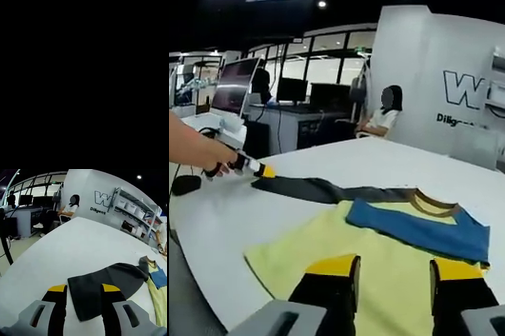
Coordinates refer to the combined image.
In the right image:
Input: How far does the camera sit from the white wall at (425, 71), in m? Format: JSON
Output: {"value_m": 2.36}
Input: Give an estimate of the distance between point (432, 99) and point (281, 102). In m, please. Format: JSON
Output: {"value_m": 2.23}
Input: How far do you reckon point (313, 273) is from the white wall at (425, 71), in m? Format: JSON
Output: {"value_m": 2.92}
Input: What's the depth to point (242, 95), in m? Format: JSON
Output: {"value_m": 0.64}
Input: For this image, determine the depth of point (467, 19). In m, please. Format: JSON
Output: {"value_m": 1.79}
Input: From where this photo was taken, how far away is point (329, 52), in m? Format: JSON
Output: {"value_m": 3.74}
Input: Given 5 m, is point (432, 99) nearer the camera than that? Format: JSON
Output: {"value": true}
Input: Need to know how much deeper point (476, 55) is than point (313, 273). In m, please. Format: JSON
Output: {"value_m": 1.79}
